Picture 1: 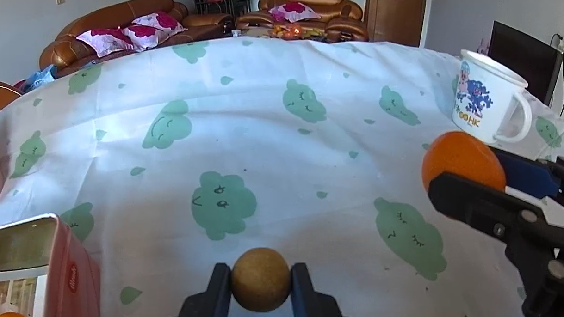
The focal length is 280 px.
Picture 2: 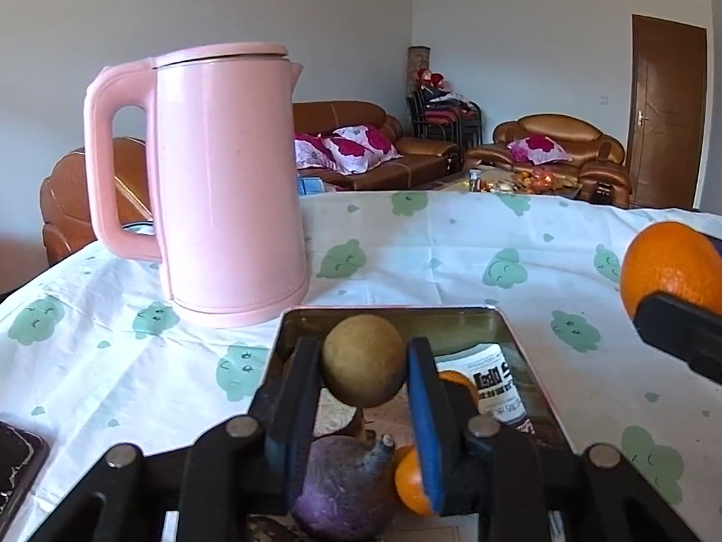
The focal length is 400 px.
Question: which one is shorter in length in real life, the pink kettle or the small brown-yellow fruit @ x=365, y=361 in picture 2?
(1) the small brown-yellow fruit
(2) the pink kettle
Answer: 1

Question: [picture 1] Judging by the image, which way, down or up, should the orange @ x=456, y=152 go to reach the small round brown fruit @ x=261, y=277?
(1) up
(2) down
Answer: 2

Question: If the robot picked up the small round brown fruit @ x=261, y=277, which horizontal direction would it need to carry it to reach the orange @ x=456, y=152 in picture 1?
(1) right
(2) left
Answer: 1

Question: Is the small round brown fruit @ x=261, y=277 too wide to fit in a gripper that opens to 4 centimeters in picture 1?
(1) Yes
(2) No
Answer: 2

